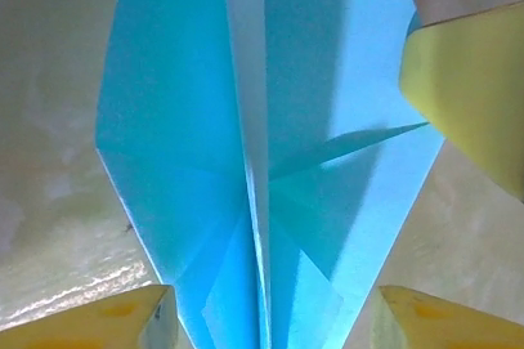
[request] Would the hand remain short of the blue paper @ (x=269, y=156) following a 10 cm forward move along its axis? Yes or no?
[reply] no
